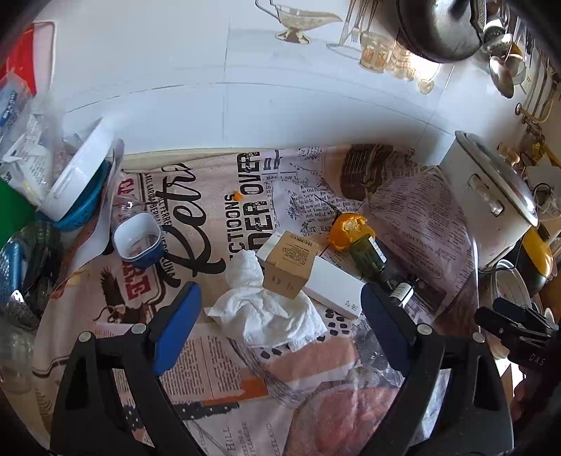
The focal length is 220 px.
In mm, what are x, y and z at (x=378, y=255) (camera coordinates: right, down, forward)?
(134, 40, 274)

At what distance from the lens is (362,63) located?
26.9 cm

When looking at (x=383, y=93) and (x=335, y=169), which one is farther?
(x=335, y=169)

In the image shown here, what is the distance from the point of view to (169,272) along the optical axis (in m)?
0.254

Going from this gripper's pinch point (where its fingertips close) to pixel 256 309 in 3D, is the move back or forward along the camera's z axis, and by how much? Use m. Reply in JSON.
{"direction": "forward", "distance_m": 0.089}

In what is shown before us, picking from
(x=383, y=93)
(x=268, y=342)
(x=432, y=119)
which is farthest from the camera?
(x=432, y=119)

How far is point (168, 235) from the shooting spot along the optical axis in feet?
0.951

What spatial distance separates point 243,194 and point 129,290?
0.239 metres

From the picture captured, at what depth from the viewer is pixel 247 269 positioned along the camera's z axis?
0.752 feet

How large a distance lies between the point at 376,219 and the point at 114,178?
44.5 cm

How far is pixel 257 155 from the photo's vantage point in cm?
36.9

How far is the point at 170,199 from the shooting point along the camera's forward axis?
33.2cm

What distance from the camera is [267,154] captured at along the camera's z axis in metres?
0.370

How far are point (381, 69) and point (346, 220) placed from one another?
0.932 ft

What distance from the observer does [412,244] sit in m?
0.309

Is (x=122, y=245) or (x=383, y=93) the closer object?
(x=122, y=245)

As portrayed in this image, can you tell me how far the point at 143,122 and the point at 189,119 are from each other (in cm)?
8.9

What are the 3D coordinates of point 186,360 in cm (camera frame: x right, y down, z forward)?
(-10.7, 15.0, 19.2)

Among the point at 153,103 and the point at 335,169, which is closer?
the point at 153,103

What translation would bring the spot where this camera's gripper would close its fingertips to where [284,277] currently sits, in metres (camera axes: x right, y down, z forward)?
(0.003, 0.012, 0.063)

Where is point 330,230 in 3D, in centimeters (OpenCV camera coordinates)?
(7.9, 0.6, 34.3)

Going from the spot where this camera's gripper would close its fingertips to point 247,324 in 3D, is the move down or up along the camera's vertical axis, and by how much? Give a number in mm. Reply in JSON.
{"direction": "down", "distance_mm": 68}

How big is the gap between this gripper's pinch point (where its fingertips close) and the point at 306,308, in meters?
0.122

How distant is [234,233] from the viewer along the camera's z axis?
31.1 cm

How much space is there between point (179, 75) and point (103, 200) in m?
0.222

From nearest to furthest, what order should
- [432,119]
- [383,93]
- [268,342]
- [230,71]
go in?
1. [268,342]
2. [230,71]
3. [383,93]
4. [432,119]

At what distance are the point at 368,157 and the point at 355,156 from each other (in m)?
0.033
